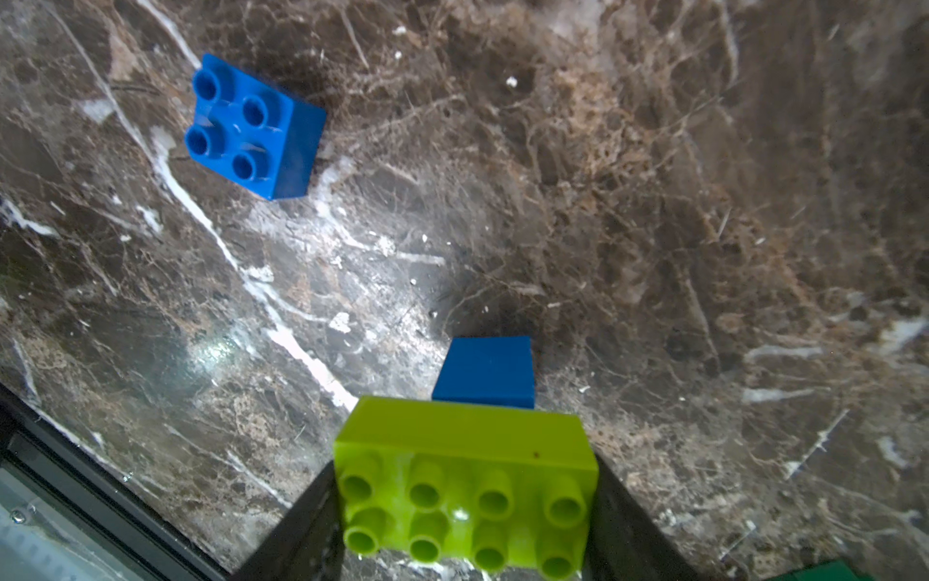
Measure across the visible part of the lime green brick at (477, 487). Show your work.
True size ≈ 6.2 cm
Endpoints: (336, 471), (592, 500)
Size in the image = √((592 - 336)² + (500 - 471)²) = 258 px
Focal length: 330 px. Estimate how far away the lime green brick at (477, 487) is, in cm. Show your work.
Distance from the camera = focal length × true size / size in the image = 330 × 6.2 / 258 = 7.9 cm
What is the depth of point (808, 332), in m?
0.12
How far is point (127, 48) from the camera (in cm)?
12.3
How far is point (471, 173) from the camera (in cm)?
11.7
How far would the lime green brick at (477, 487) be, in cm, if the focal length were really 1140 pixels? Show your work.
Distance from the camera = focal length × true size / size in the image = 1140 × 6.2 / 258 = 27.4 cm
